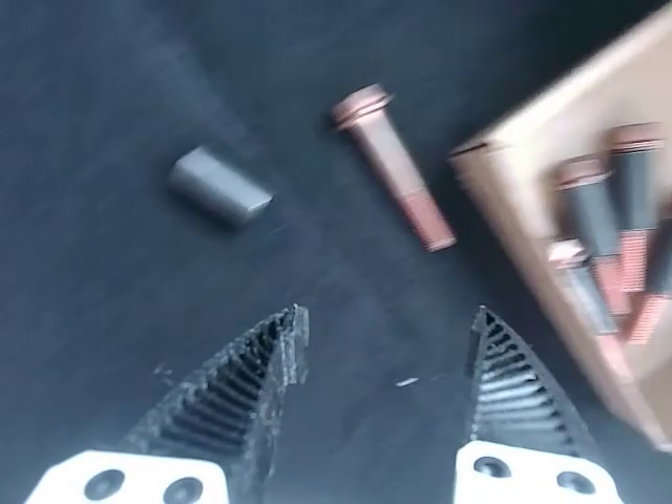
(1) From the camera's point of view, is the loose copper bolt @ column 394, row 168 more than 0.3 m away?
Solution: no
(2) Tell me how far into the scene the spot at column 590, row 294 sits, measured from the camera. Answer in m. Roughly is fine.
Solution: 0.21 m
(3) Let me know the depth of the spot at column 621, row 474. Answer in m. Roughly is fine.
Solution: 0.24 m
(4) How far is the spot at column 590, row 294 to the spot at column 58, row 352? Answer in m. Roughly is fine.
Solution: 0.23 m
(5) So how far away from us is the spot at column 124, row 225 in this picture? Answer in m. Roughly is fine.
Solution: 0.20 m
